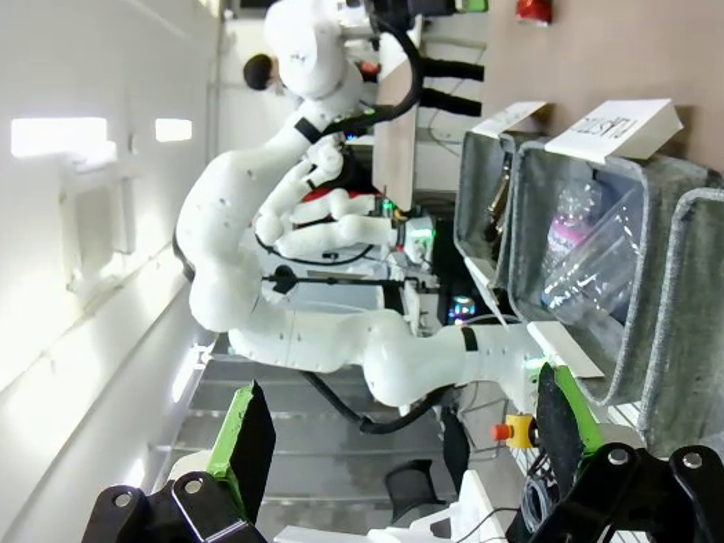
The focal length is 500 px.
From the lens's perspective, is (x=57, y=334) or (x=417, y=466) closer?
(x=57, y=334)

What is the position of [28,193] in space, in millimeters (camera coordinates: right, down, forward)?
(-1594, -366, 2016)

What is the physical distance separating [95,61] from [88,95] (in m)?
0.235

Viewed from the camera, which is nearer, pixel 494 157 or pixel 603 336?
pixel 603 336

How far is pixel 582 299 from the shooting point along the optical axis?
57.8 cm

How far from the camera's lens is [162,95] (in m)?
3.734

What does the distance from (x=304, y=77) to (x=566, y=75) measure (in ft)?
1.265

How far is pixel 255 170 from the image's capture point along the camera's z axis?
77.2cm

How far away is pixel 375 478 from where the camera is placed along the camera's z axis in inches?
151.62

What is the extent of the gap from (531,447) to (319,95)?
0.817 m

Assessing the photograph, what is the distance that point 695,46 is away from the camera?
1.219 ft

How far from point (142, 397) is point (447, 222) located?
2.683 m

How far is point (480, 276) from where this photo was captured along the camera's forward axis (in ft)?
2.538

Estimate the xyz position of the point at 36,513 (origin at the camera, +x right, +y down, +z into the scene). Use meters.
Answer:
(-1.595, 1.171, 1.886)

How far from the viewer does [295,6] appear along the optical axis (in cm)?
70.8

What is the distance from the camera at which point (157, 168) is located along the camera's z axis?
3.746 meters

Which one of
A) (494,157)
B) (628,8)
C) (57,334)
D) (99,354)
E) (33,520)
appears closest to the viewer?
(628,8)

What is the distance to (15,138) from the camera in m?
1.881

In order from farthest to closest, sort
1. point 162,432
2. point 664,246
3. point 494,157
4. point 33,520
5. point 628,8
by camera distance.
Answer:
point 162,432 → point 33,520 → point 494,157 → point 628,8 → point 664,246

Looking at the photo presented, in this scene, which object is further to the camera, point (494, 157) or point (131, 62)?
point (131, 62)

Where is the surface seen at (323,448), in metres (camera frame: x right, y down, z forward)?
(-0.338, 1.514, 4.128)

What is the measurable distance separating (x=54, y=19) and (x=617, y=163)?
2.765m

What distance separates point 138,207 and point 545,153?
11.104 feet
